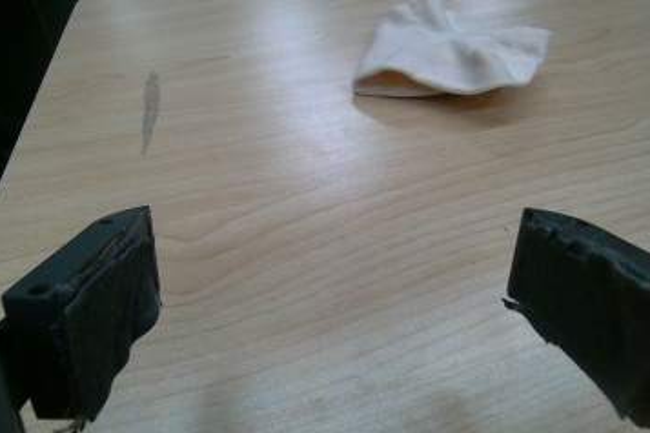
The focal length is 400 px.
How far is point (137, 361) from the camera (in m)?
0.125
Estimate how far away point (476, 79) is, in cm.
19.5
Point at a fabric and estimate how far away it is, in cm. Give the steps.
Location: (434, 55)
Opposite edges: (370, 48), (547, 48)
Apparent size = 547 - 370 = 177 px
Physical size ~ 9.3 cm
Distance from the camera = focal length * physical size / apparent size = 400 * 9.3 / 177 = 21.0 cm
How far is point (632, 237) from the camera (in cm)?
14.6
